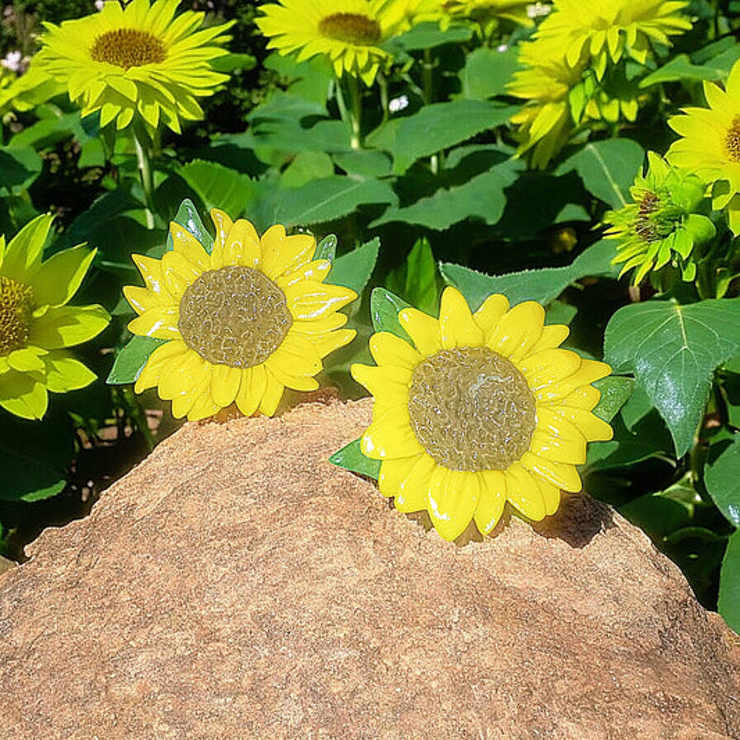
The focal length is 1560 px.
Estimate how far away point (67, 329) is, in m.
0.241
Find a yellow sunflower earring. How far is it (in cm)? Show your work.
Position in the image: (476, 413)
Opposite edges: (332, 457), (593, 407)
Size in pixels = sqrt((593 - 332)^2 + (457 - 407)^2) = 266 px
Actual size: about 3.4 cm
Depth = focal length * actual size / size in pixels = 1560 * 3.4 / 266 = 19.9 cm
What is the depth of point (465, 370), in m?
0.198
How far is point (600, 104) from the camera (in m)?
0.291
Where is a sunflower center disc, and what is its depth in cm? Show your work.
Position in the image: (471, 410)
Opposite edges: (419, 363), (522, 454)
Size in pixels = sqrt((522 - 419)^2 + (454 - 363)^2) = 137 px
Actual size: about 1.7 cm
Depth = focal length * actual size / size in pixels = 1560 * 1.7 / 137 = 19.4 cm
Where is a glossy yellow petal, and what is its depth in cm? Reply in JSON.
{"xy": [451, 500], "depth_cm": 19.3}
